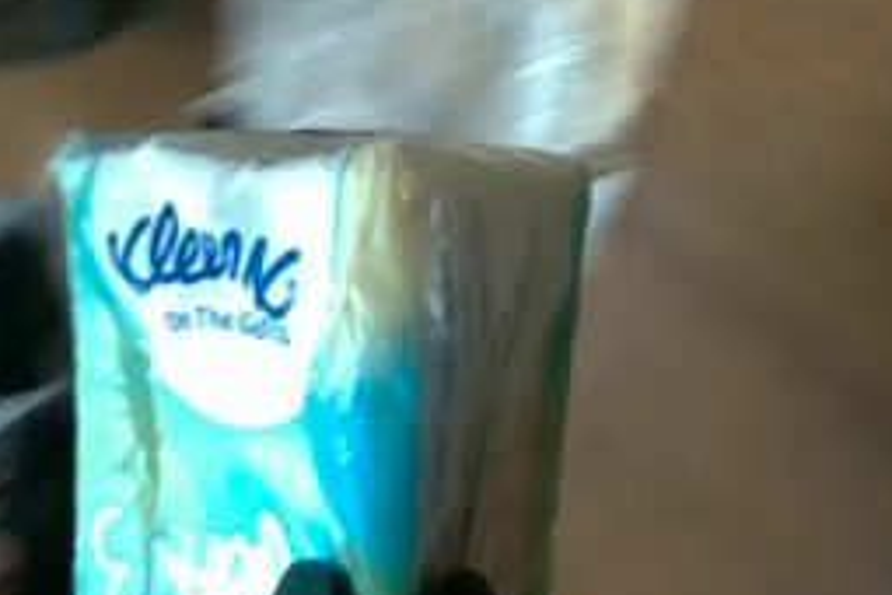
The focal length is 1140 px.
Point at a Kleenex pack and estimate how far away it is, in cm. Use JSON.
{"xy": [327, 278], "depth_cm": 8.6}
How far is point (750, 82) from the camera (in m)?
0.19
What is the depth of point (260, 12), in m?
0.27
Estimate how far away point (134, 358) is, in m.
0.10
